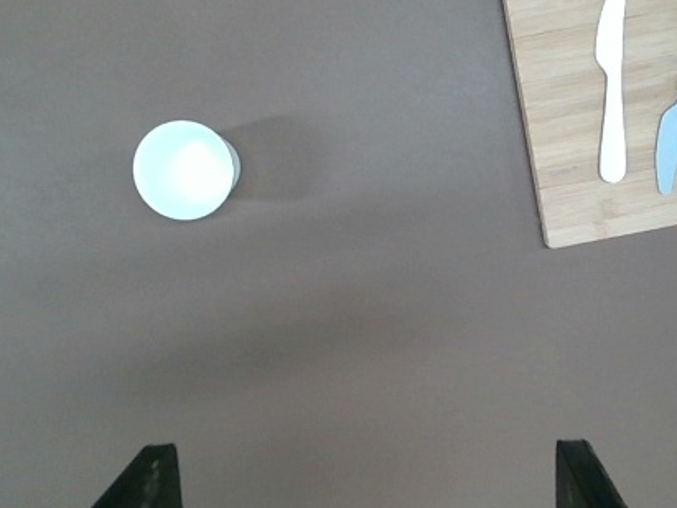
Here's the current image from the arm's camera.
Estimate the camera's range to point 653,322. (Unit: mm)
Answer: The depth is 566 millimeters.
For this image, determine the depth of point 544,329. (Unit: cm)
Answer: That's 57.8 centimeters.
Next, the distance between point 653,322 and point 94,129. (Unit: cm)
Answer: Roughly 53.8 centimeters.
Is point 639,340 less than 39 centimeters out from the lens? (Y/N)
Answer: N
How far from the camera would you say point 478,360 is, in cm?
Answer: 58.9 centimeters.
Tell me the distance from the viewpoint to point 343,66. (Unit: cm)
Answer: It's 55.6 centimeters away.
